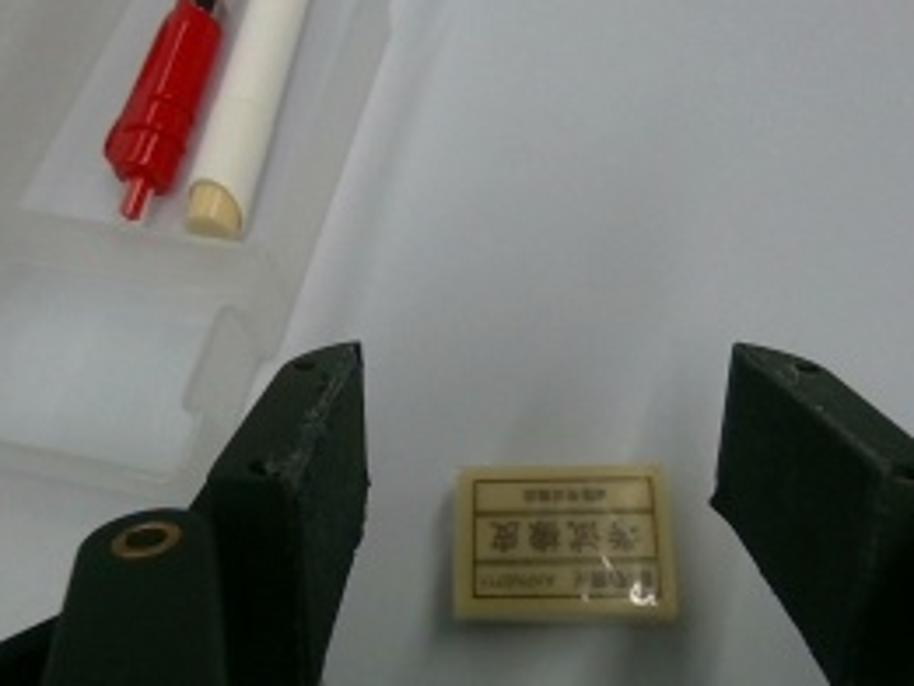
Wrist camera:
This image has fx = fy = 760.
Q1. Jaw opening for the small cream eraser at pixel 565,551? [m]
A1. Around 0.022 m across.

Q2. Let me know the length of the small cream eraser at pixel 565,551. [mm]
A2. Probably 33 mm.

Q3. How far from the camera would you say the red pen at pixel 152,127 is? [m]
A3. Looks like 0.155 m.

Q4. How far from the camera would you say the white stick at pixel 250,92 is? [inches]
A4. 6.1 in.

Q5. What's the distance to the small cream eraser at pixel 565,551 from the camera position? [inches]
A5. Around 4.5 in.

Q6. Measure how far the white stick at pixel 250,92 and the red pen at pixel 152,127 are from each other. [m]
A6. 0.021 m

